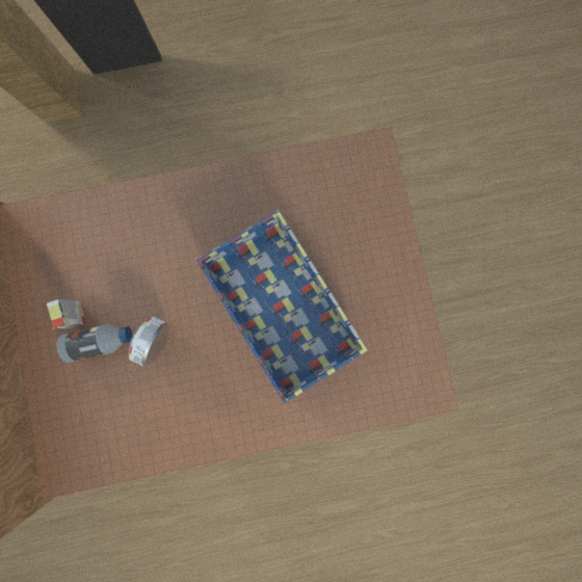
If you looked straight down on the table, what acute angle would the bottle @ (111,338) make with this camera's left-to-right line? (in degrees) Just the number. 13
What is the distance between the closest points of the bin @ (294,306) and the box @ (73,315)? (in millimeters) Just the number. 255
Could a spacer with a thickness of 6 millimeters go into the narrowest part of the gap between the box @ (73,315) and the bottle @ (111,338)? Yes
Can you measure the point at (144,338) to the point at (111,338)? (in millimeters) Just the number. 84
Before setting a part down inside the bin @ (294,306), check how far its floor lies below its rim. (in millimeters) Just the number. 80
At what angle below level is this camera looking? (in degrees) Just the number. 86
